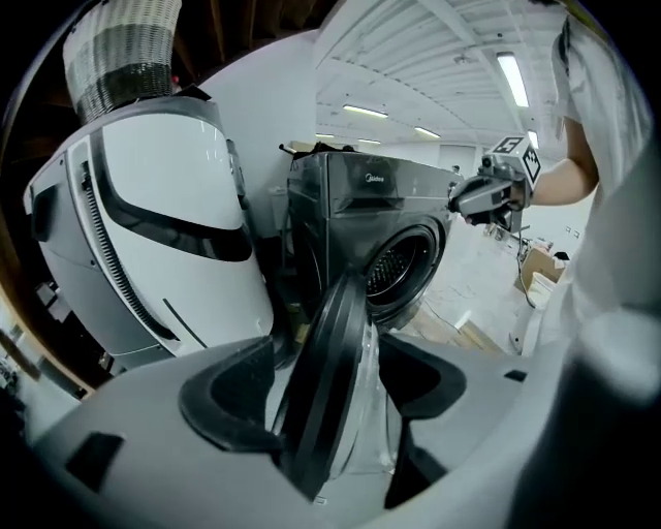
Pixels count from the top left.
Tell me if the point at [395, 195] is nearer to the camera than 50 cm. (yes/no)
yes
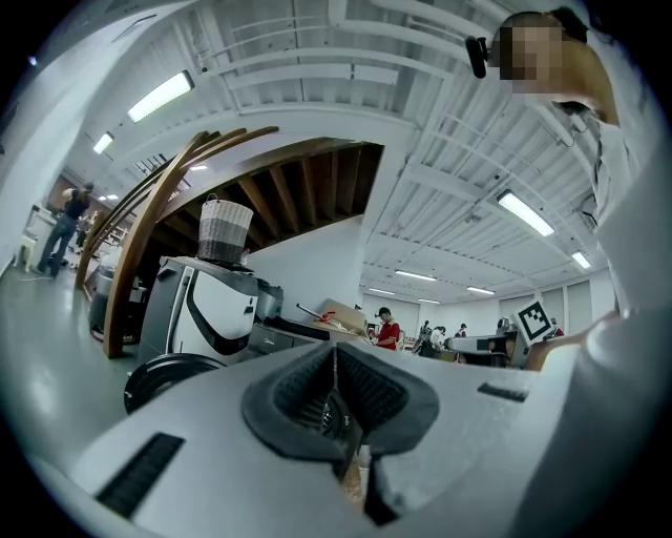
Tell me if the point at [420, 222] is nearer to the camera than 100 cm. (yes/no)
no
